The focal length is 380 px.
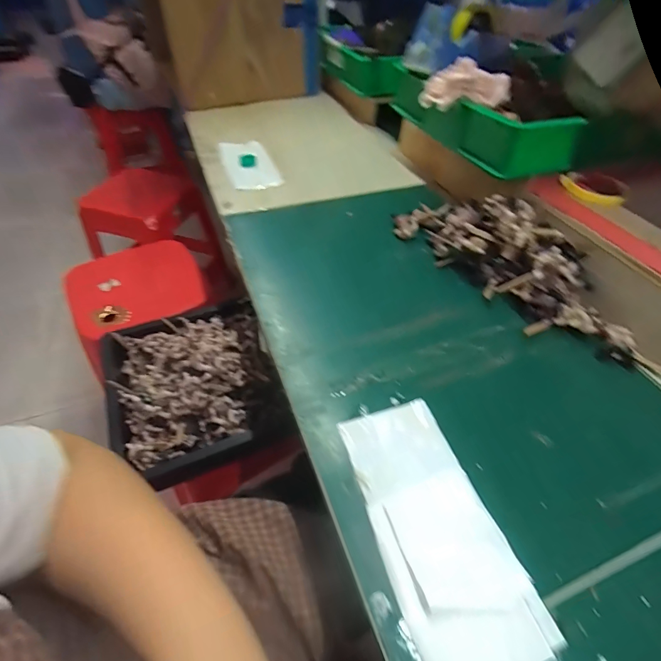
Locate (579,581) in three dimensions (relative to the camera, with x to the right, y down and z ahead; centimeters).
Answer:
(19.7, 19.9, 30.3)

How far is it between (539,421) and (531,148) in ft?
1.237

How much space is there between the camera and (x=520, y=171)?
1.824ft

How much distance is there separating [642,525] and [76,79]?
2413mm

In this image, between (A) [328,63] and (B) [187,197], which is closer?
(A) [328,63]

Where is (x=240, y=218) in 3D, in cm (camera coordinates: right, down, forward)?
(-15.4, -19.2, 65.6)

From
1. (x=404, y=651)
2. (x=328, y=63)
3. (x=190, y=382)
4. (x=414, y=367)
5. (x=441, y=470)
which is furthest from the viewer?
(x=328, y=63)

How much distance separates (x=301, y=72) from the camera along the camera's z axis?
1.076 metres

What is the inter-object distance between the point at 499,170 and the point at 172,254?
0.851m

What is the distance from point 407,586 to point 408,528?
0.135ft

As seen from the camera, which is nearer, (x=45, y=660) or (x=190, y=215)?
(x=45, y=660)

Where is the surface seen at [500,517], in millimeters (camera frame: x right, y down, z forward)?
(150, 164, 336)

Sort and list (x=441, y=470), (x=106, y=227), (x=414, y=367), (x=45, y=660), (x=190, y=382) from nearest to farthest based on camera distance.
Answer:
(x=45, y=660), (x=441, y=470), (x=414, y=367), (x=190, y=382), (x=106, y=227)

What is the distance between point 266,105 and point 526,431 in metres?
1.078

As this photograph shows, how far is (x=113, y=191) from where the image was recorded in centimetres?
125.7

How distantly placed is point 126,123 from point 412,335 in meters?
2.175

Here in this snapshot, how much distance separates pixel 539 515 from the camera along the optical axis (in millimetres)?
339

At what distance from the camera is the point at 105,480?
29.9 cm

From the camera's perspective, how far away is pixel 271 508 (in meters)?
0.447

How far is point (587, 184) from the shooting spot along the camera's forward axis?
0.570 m

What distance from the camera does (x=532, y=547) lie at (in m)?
0.320

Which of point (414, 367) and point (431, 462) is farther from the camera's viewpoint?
point (414, 367)

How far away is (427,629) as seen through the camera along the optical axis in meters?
0.278
